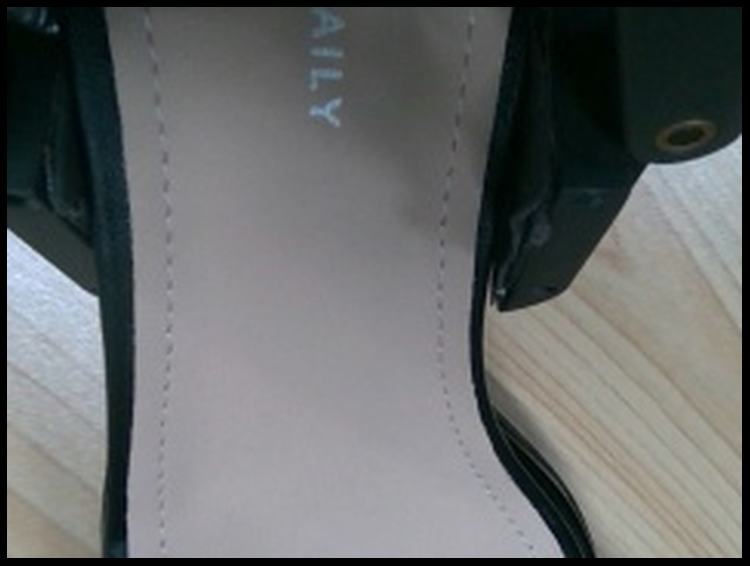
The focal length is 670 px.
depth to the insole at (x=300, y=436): 8.7 centimeters.
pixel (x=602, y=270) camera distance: 13.2 centimeters.
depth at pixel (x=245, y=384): 8.4 centimeters.
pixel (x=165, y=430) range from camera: 8.4 centimeters.
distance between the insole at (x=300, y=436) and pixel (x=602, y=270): 7.5 centimeters.
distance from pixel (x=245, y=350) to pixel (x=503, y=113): 4.2 centimeters.
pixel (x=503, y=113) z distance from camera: 7.8 centimeters.
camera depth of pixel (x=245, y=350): 8.2 centimeters.
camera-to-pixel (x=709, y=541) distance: 14.7 centimeters.
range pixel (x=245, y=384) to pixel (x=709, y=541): 12.0 centimeters.
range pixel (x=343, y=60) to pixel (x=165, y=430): 5.0 centimeters.
